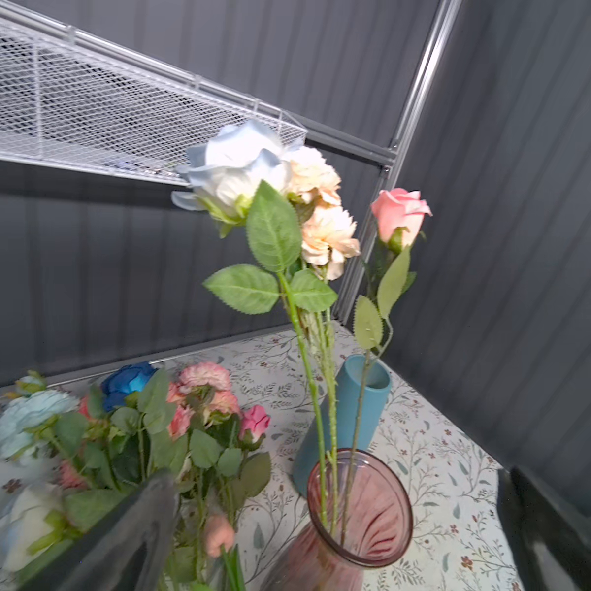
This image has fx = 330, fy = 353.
Is the TCP nearer the dark blue rose or the vase at pixel 314,563?
Answer: The vase is the nearer one.
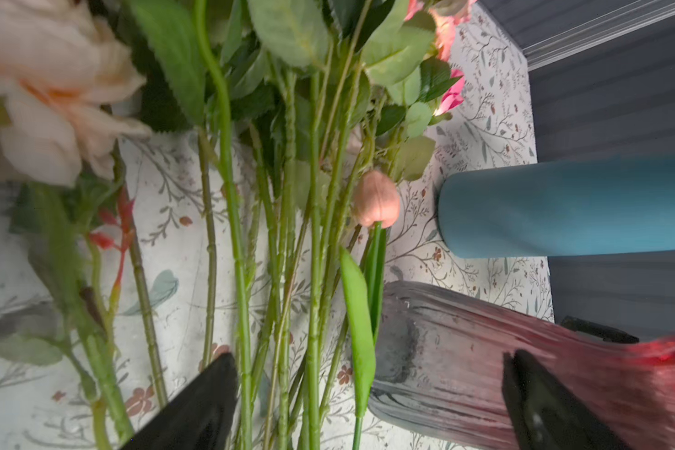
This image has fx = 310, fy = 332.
Is the TCP nearer the blue cup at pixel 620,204 or the rose at pixel 22,47?
Answer: The rose is the nearer one.
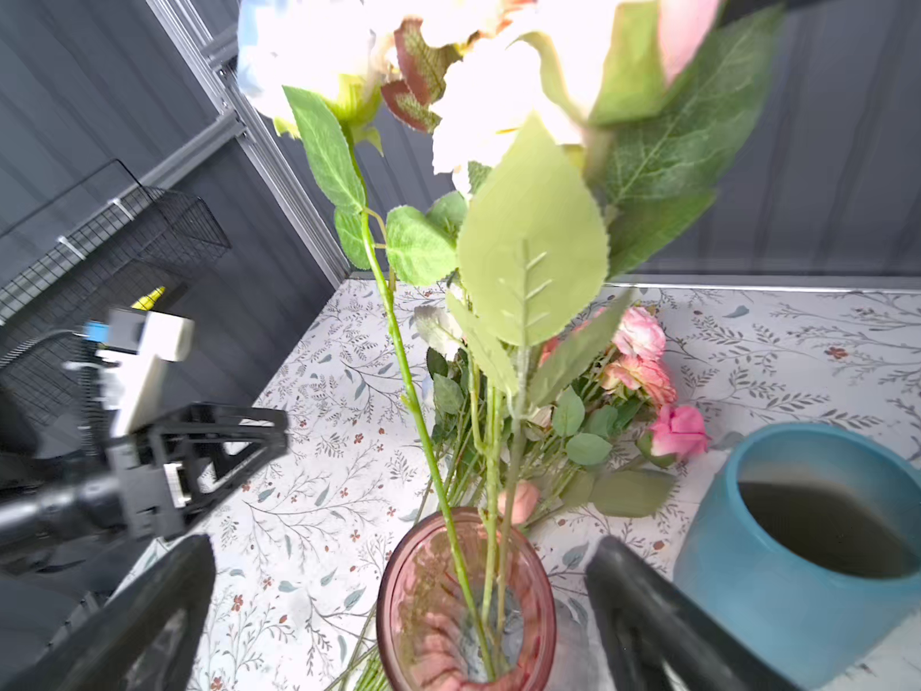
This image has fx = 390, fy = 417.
Is the TCP nearer the blue cylindrical pot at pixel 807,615 or the stem at pixel 462,574?
Answer: The stem is the nearer one.
